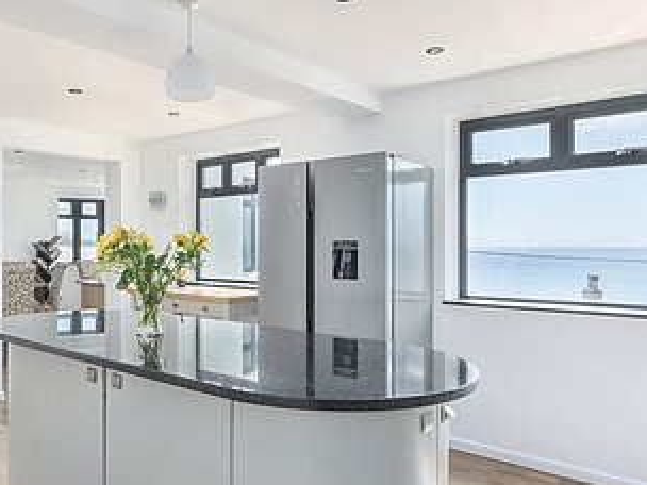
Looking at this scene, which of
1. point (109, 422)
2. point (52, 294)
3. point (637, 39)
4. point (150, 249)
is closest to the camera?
point (109, 422)

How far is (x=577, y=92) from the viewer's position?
3900 millimetres

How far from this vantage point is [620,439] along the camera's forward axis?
370 centimetres

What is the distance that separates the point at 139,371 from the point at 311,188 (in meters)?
2.37

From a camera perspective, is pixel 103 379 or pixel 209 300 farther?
pixel 209 300

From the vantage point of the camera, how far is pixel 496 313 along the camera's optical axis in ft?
13.5

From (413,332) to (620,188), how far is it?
1.51m

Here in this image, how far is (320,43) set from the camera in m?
3.36

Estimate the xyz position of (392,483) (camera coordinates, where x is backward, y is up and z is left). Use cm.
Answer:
(-172, -69, -18)

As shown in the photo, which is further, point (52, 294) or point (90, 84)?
point (52, 294)

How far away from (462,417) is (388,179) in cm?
175

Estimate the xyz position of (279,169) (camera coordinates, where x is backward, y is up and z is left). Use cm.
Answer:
(-419, 53, 35)

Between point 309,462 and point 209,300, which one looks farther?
point 209,300

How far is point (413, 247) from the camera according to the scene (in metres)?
4.03

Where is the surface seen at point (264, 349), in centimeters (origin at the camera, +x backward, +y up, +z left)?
(-232, -43, 25)

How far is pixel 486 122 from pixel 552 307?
4.35 feet

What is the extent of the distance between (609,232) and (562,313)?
0.59 m

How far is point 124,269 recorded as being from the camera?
8.28 feet

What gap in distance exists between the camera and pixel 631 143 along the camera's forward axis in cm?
389

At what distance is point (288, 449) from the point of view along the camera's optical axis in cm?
169

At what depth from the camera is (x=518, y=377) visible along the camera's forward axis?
4.02m

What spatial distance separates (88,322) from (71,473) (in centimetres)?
85

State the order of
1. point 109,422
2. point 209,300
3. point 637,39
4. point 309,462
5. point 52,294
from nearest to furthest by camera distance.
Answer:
1. point 309,462
2. point 109,422
3. point 637,39
4. point 209,300
5. point 52,294
